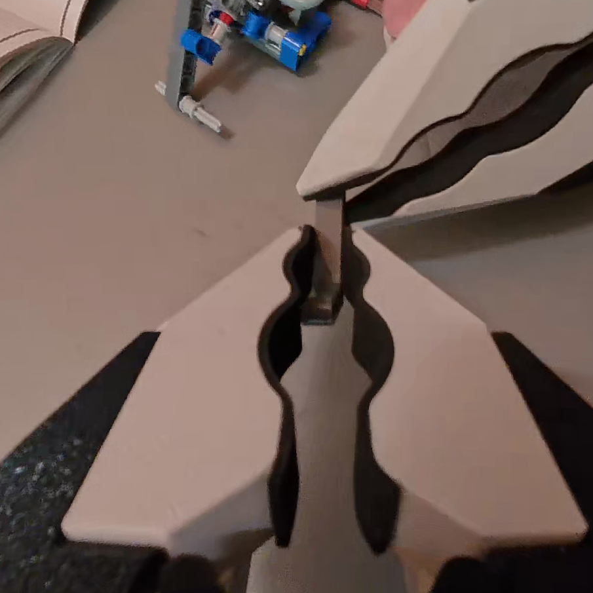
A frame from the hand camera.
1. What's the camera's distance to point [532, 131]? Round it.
It's 14 cm away.
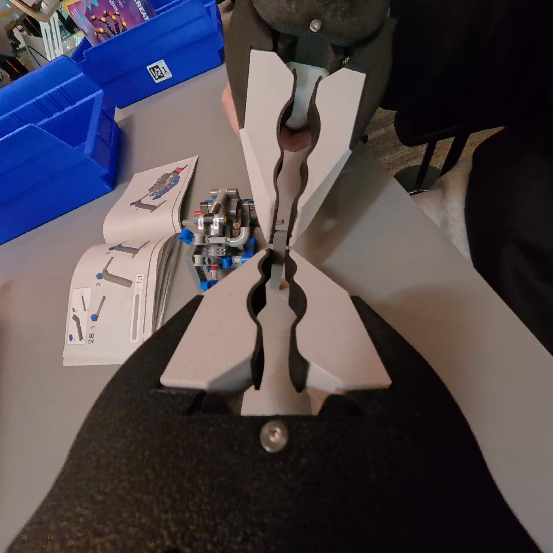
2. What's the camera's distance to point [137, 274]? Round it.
It's 22 cm away.
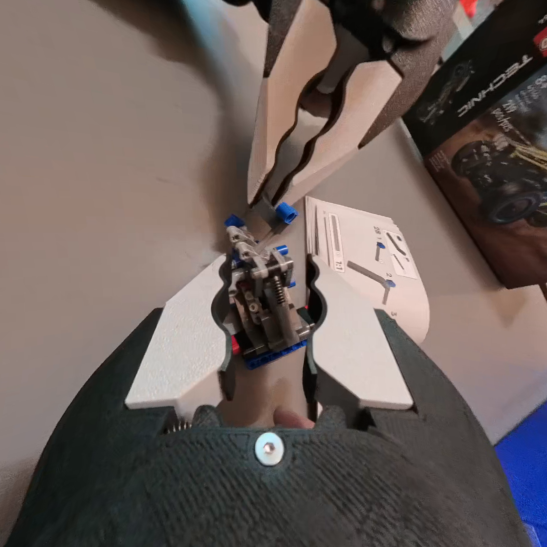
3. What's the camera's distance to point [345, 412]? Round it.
It's 7 cm away.
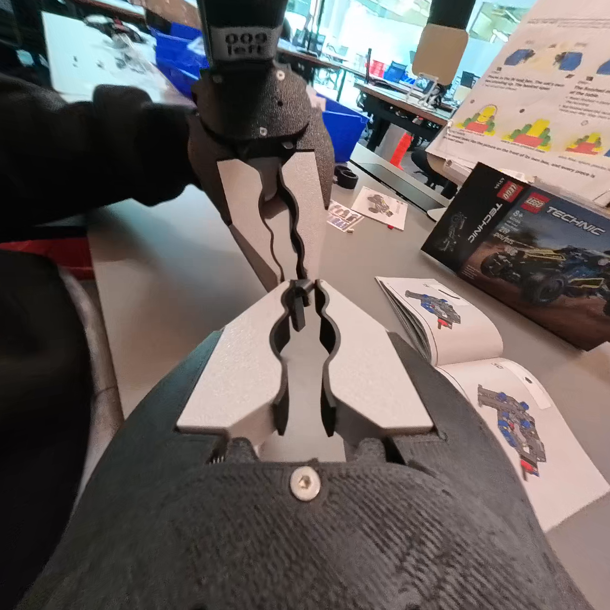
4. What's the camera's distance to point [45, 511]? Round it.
It's 14 cm away.
